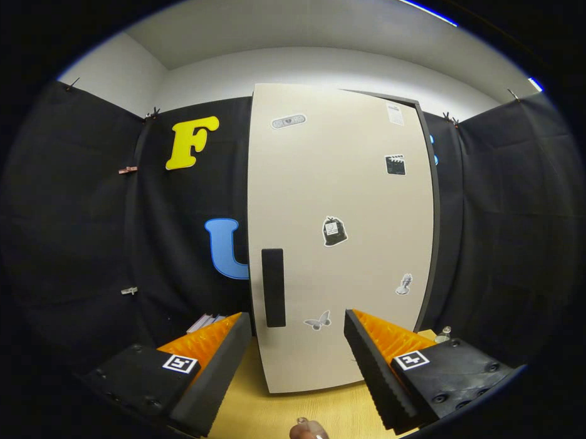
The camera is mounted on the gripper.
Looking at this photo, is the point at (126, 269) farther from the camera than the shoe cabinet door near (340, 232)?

yes

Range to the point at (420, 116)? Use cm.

Relative to the camera, the point at (420, 116) sits at a depth of 35.0 cm.

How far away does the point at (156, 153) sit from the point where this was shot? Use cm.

The point at (156, 153) has a depth from the camera of 86.3 cm.

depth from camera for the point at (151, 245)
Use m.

The estimated depth of the point at (151, 245) from the camera is 0.830 m.

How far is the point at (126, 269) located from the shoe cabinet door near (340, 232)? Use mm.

The distance of the point at (126, 269) from the shoe cabinet door near (340, 232) is about 1031 mm.

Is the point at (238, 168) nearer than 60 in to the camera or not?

yes

